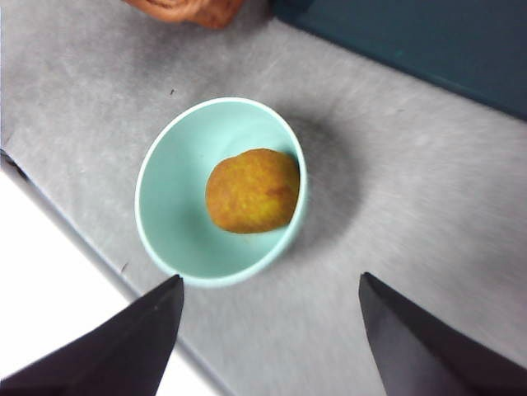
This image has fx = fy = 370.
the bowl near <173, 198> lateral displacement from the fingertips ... Left 7.1 cm.
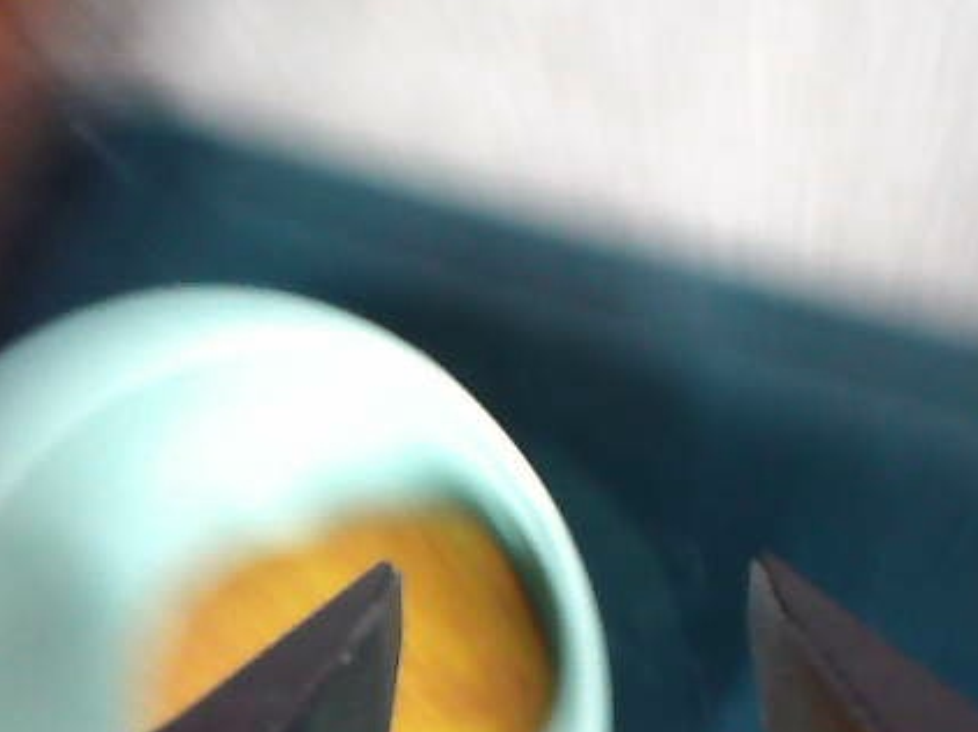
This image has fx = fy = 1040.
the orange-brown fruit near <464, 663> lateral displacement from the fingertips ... Left 2.0 cm.
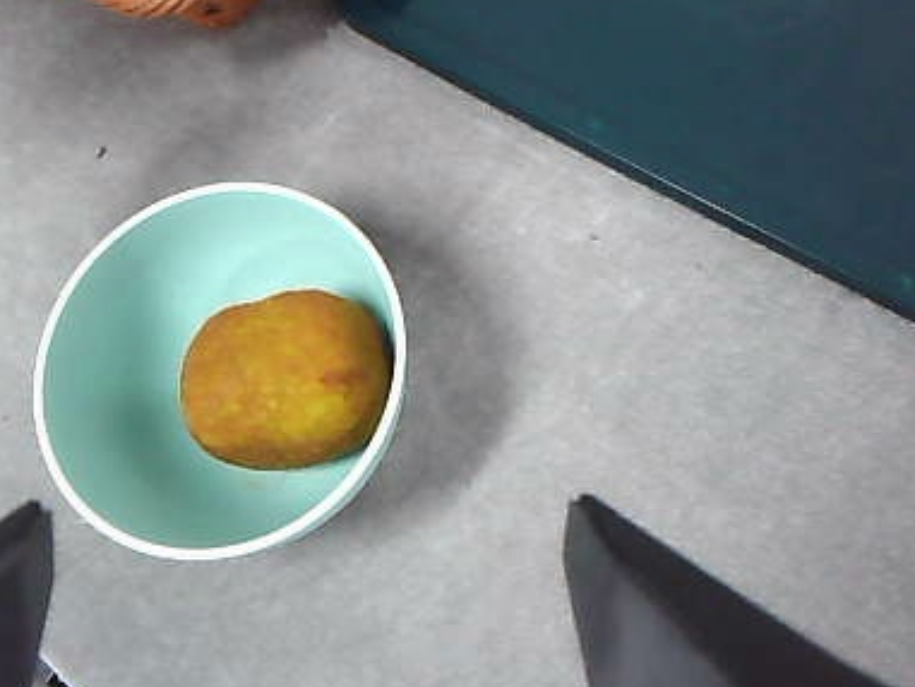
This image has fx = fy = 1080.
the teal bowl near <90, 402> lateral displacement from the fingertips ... Left 7.1 cm.
